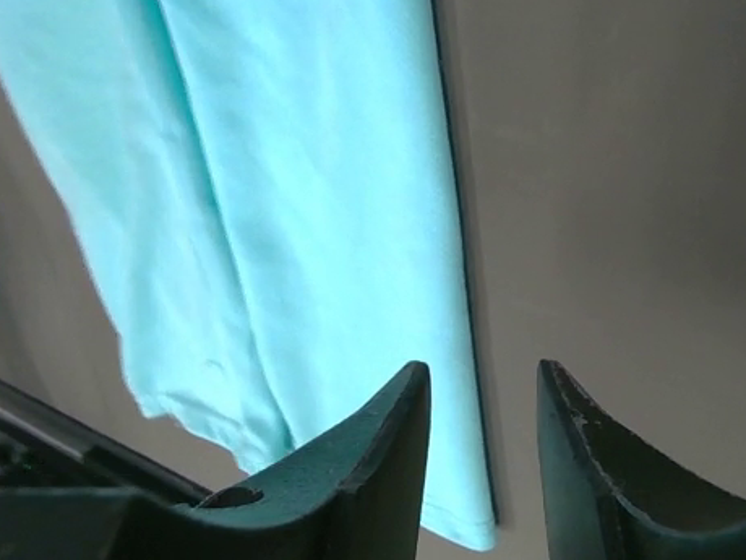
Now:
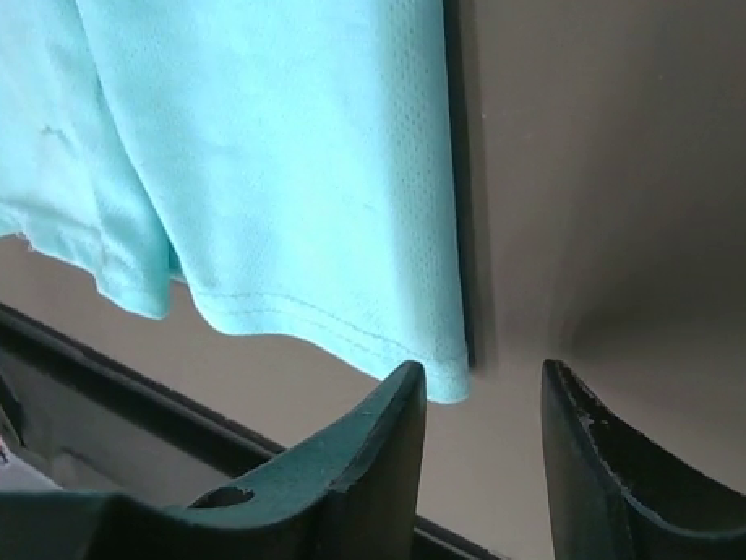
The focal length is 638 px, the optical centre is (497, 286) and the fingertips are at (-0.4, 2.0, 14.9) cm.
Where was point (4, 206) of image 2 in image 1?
[163, 397]
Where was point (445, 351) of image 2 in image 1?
[479, 517]
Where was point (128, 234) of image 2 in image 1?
[263, 430]
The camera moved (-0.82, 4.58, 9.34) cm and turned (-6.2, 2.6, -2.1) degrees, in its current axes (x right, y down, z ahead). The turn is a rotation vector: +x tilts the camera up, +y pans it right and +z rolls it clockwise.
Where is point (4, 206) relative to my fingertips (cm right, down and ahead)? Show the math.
In image 1: (163, 397)
Lens distortion: small
Corrected for the turn = (163, 397) rotated by (6.2, -2.6, 2.1) degrees = (127, 316)
Shift in x = 127 - 4 = 123 px
Pixels from centre = 127 - 497 = -370 px
Depth = (focal length * move right - pixels from centre * move ahead) / shift = (638 * (-0.82) - (-370) * 9.34) / 123 = (-523.16 - (-3455.8)) / 123 = 2932.64 / 123 = 23.8 cm
Right of the camera: about -18.7 cm
Down from the camera: about -3.0 cm
Offset = (right, down, depth) - fingertips = (-18.7, -3.0, 23.8) - (-0.4, 2.0, 14.9) = (-18.3, -5.0, 8.9) cm
Would closing now pinch that exact spot? no
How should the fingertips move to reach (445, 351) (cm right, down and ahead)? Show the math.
In image 1: (479, 517)
Lens distortion: small
Corrected for the turn = (479, 517) rotated by (6.2, -2.6, 2.1) degrees = (444, 441)
Shift in y = 441 - 351 = 90 px
Pixels from centre = 441 - 286 = 155 px
Depth = (focal length * move down - pixels from centre * move ahead) / shift = (638 * 4.58 - 155 * 9.34) / 90 = (2922.04 - 1447.7) / 90 = 1474.34 / 90 = 16.4 cm
Right of the camera = (x - centre x) * depth / focal length = (445 - 497) * 16.4 / 638 = -1.3 cm
Down from the camera = (y - centre y) * depth / focal length = (351 - 286) * 16.4 / 638 = 1.7 cm
Offset = (right, down, depth) - fingertips = (-1.3, 1.7, 16.4) - (-0.4, 2.0, 14.9) = (-0.9, -0.3, 1.5) cm
Would closing now pinch that exact spot? maybe
